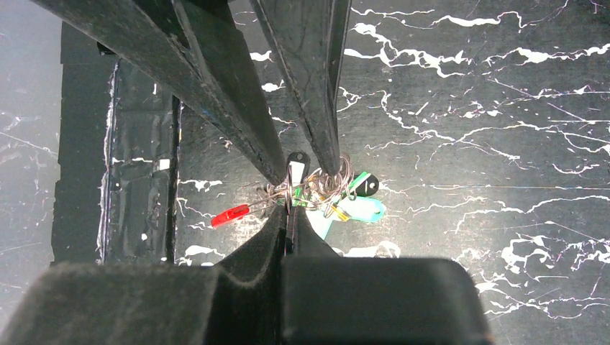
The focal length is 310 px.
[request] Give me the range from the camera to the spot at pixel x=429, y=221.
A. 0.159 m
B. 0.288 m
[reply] B. 0.288 m
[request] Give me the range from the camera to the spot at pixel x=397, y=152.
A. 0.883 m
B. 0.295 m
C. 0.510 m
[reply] B. 0.295 m
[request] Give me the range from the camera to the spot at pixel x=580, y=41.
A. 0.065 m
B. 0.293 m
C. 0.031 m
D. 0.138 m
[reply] B. 0.293 m
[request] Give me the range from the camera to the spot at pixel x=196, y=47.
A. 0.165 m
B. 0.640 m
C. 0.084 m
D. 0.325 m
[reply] C. 0.084 m
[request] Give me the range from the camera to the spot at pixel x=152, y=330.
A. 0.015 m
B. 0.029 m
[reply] B. 0.029 m
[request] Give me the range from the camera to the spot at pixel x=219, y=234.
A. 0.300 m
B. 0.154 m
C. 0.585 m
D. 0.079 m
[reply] A. 0.300 m
